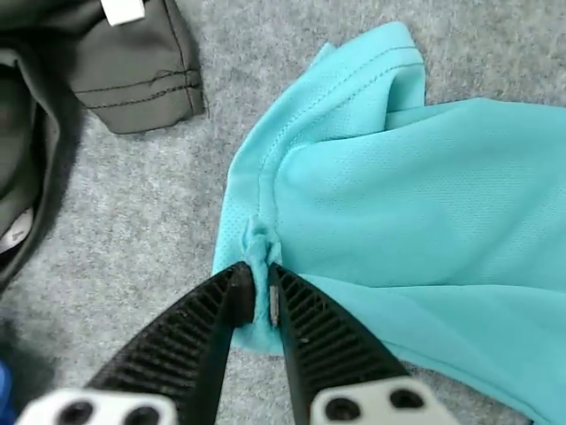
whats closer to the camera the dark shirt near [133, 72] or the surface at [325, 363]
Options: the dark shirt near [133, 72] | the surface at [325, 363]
the surface at [325, 363]
